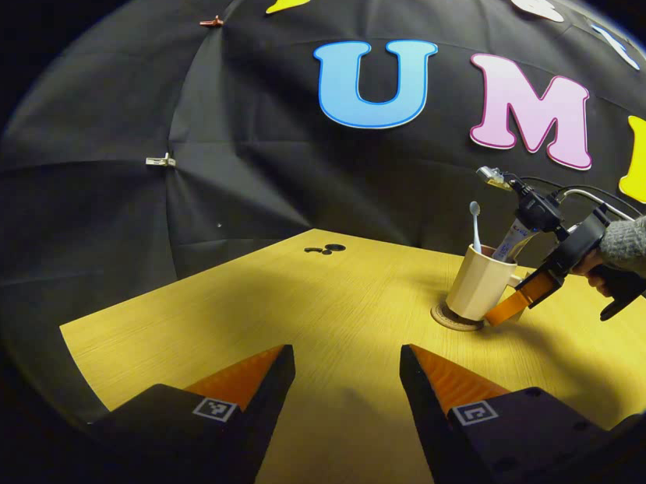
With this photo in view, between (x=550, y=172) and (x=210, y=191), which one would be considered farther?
(x=210, y=191)

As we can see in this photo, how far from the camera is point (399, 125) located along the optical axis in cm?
53.4

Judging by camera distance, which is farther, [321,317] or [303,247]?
[303,247]

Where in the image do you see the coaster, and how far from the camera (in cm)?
(448, 320), 32.2 cm

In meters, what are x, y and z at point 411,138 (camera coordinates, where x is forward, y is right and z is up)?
(0.540, 0.211, 0.294)

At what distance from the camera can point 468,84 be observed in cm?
41.0

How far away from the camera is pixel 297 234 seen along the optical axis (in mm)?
820

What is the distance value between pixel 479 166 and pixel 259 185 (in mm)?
630

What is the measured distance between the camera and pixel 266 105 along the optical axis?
0.632m

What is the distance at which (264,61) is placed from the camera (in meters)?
0.564

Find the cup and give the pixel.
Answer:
[478, 292]

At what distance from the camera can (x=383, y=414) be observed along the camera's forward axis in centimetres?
17.0

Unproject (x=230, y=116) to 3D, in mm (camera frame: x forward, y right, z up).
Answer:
(661, -307, 446)

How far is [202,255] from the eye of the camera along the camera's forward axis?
0.757 metres

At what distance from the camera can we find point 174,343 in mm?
244

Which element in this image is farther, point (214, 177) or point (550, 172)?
point (214, 177)

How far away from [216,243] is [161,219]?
21.4cm

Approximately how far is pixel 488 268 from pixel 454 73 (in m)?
0.537

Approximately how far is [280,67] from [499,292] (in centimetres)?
82.2

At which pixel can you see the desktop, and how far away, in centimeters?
(337,303), 38.2 centimeters
